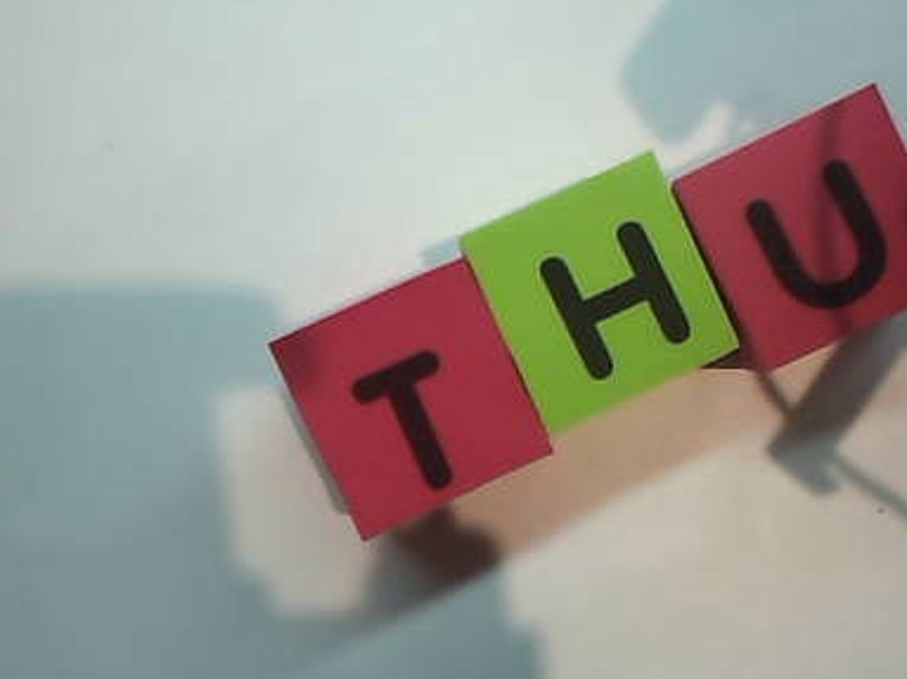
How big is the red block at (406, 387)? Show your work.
True span ≈ 5.0 cm
Edges: (365, 298), (457, 496)
Apparent span = sqrt((457 - 365)^2 + (496 - 298)^2) = 218 px
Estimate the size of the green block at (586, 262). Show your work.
True span ≈ 5.0 cm
Edges: (556, 195), (644, 388)
Apparent span = sqrt((644 - 556)^2 + (388 - 195)^2) = 212 px
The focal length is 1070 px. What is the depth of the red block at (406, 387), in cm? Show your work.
Distance from the camera = focal length * true span / apparent span = 1070 * 5.0 / 218 = 24.5 cm
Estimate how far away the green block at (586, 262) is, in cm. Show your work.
Distance from the camera = focal length * true span / apparent span = 1070 * 5.0 / 212 = 25.2 cm
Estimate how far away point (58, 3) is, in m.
0.30
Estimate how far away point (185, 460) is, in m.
0.29
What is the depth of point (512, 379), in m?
0.25
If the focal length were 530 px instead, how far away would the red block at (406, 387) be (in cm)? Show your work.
Distance from the camera = focal length * true span / apparent span = 530 * 5.0 / 218 = 12.2 cm
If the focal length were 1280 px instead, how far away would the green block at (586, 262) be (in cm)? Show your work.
Distance from the camera = focal length * true span / apparent span = 1280 * 5.0 / 212 = 30.2 cm
